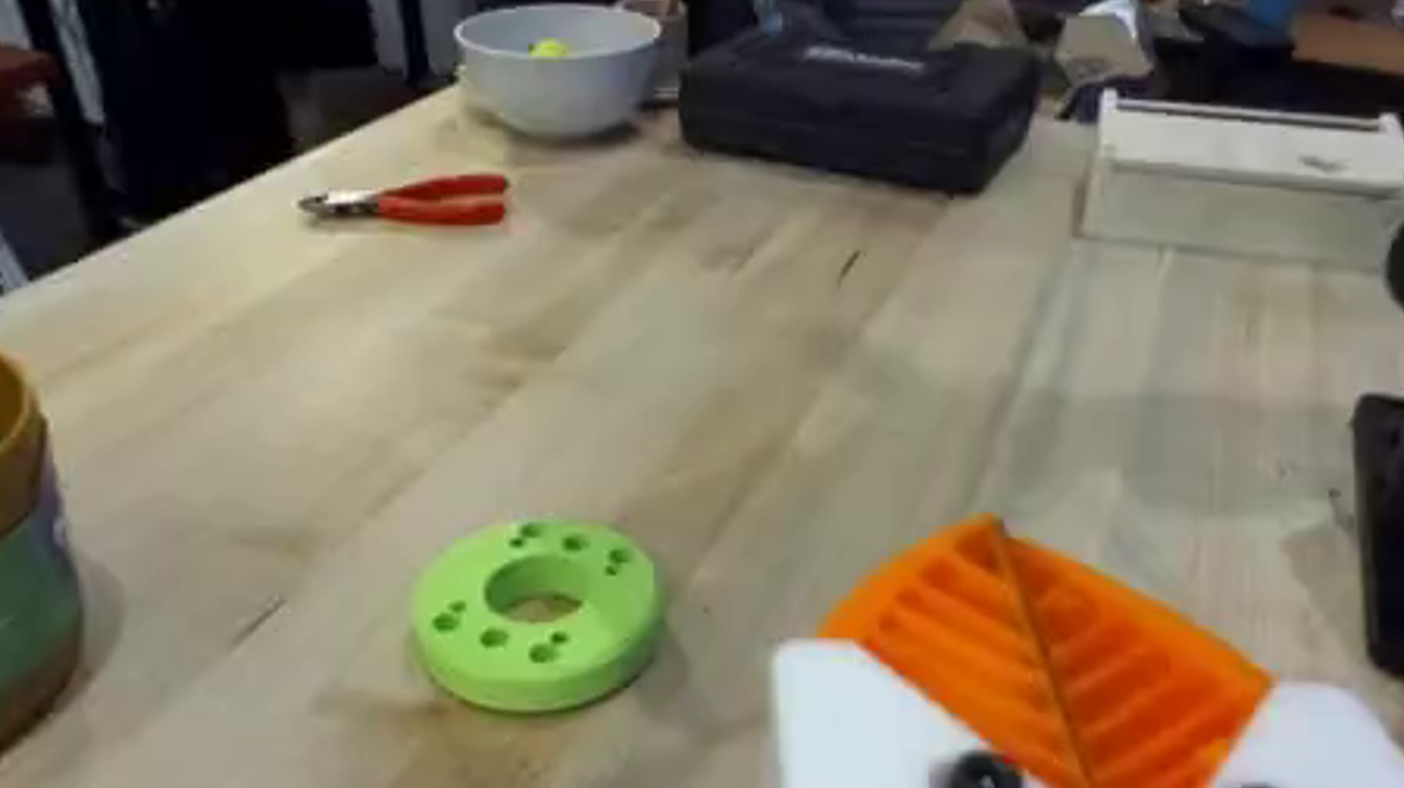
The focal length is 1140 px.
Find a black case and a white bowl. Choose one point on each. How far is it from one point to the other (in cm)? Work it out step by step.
Black case: pixel (905, 120), depth ≈ 76.1 cm
White bowl: pixel (573, 95), depth ≈ 80.5 cm
Offset across the image ≈ 23.0 cm
Depth offset = 80.5 − 76.1 = 4.4 cm
Distance = √(offset across the image² + depth offset²) = √(23.0² + 4.4²) = 23.4 cm
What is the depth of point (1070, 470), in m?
0.511
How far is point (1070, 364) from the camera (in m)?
0.592
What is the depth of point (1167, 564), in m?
0.458
